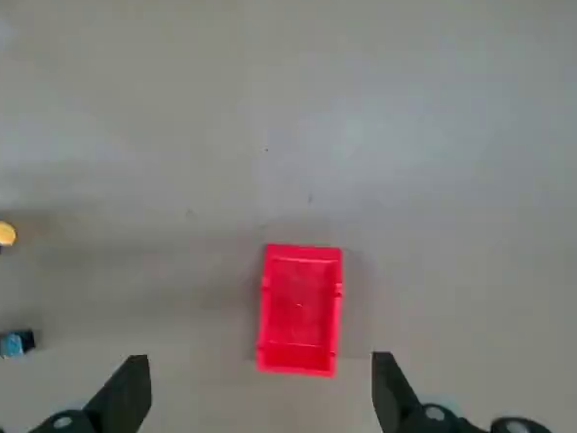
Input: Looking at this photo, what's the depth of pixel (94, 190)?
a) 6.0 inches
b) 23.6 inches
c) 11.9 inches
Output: b) 23.6 inches
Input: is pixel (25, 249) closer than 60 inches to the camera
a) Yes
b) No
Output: a) Yes
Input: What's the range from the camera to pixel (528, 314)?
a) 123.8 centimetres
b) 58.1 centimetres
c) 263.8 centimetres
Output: b) 58.1 centimetres
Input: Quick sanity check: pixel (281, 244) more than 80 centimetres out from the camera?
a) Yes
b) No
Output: b) No
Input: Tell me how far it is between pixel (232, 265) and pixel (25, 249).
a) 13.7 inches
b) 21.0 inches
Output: a) 13.7 inches
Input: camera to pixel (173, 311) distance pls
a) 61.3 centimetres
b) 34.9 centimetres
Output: a) 61.3 centimetres
